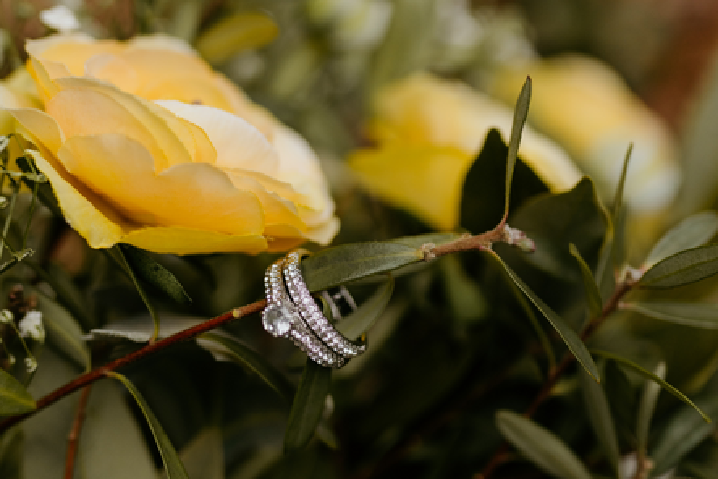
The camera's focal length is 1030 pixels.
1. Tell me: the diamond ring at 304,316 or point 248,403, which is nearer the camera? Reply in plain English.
Out of the diamond ring at 304,316 and point 248,403, closest to the camera is the diamond ring at 304,316.
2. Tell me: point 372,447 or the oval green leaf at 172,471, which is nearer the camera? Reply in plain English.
Out of point 372,447 and the oval green leaf at 172,471, closest to the camera is the oval green leaf at 172,471.
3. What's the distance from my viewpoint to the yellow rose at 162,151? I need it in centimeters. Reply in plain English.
From the viewpoint of this photo, the yellow rose at 162,151 is 16.2 cm away.
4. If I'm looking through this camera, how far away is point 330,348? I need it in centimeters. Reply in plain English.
Point 330,348 sits 16.4 cm from the camera.
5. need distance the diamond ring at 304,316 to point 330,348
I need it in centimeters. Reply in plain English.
The vector from the diamond ring at 304,316 to point 330,348 has a length of 0.7 cm.
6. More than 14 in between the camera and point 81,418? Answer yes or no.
no
